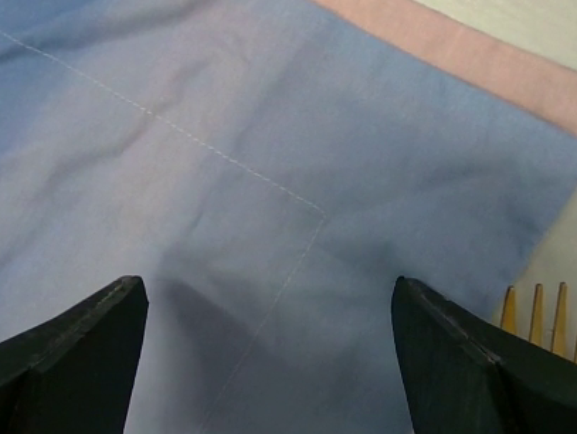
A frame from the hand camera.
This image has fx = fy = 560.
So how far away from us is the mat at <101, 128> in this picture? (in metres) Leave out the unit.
0.163
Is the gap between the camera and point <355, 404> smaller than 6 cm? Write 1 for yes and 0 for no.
0
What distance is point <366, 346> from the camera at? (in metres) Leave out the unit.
0.151
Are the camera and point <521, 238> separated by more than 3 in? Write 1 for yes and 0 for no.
1
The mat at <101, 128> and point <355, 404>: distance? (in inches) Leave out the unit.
4.2
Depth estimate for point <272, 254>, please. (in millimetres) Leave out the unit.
156
